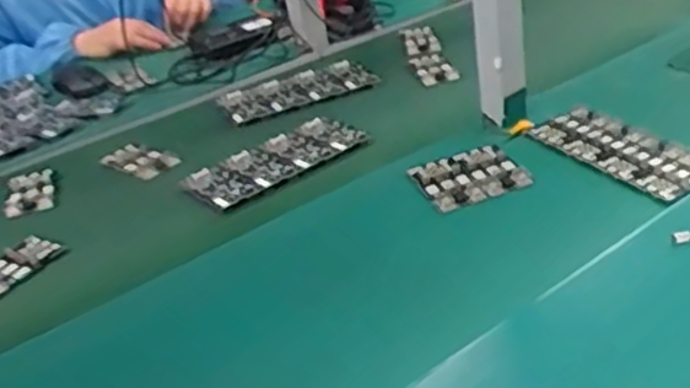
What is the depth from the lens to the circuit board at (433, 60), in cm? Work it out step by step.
Opposite edges: (408, 28), (441, 82)
Actual span parallel to the image plane ~ 9.8 cm
Apparent span = sqrt((441 - 408)**2 + (82 - 28)**2) = 63 px
Focal length ~ 800 px
Depth = focal length * actual span / apparent span = 800 * 9.8 / 63 = 124.4 cm
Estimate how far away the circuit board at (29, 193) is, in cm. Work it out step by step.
Opposite edges: (4, 201), (56, 188)
Actual span parallel to the image plane ~ 6.6 cm
Apparent span = sqrt((56 - 4)**2 + (201 - 188)**2) = 54 px
Depth = focal length * actual span / apparent span = 800 * 6.6 / 54 = 97.8 cm
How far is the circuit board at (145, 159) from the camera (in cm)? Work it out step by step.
Opposite edges: (100, 160), (181, 161)
Actual span parallel to the image plane ~ 10.5 cm
Apparent span = sqrt((181 - 100)**2 + (161 - 160)**2) = 81 px
Depth = focal length * actual span / apparent span = 800 * 10.5 / 81 = 103.7 cm
